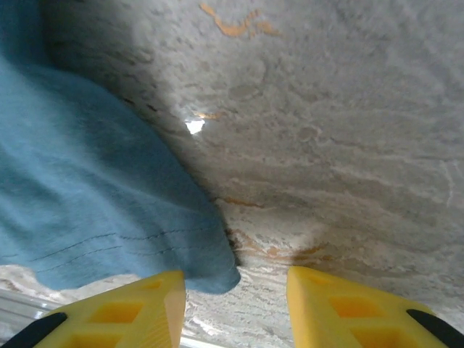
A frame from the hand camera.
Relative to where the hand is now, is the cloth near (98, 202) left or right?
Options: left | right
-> left
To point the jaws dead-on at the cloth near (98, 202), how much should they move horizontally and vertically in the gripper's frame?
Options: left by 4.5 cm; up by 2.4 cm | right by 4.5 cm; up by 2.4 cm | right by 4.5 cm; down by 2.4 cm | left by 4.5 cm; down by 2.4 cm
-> left by 4.5 cm; up by 2.4 cm
